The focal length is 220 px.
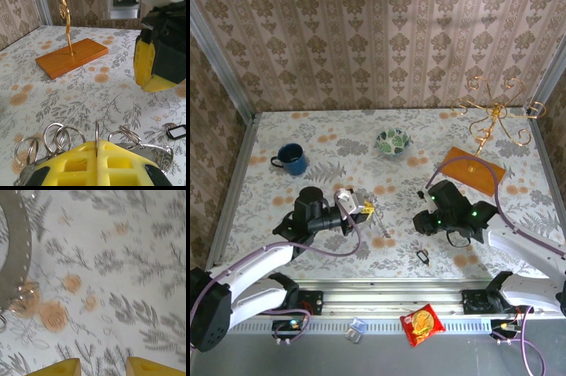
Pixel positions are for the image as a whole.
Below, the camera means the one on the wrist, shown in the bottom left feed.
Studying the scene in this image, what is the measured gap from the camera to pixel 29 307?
0.760ft

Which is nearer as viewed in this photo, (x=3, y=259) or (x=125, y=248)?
(x=125, y=248)

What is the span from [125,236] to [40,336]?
0.130m

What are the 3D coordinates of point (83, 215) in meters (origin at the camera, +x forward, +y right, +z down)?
(0.219, -0.009, -0.067)

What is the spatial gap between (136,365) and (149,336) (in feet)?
0.372

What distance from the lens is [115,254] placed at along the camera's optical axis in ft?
0.671

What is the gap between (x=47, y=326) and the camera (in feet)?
0.731

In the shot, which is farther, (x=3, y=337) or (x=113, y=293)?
(x=3, y=337)

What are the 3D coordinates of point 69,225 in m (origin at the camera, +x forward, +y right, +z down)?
(0.224, -0.023, -0.057)

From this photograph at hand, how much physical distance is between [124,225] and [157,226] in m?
0.030

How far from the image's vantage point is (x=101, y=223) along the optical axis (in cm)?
21.2

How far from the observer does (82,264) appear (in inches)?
8.47

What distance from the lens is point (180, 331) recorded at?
179 mm

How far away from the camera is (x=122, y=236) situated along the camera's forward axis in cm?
20.3

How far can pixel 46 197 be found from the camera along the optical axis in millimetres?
236

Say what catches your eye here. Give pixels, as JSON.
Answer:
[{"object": "flat ring-shaped disc", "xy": [20, 259]}]
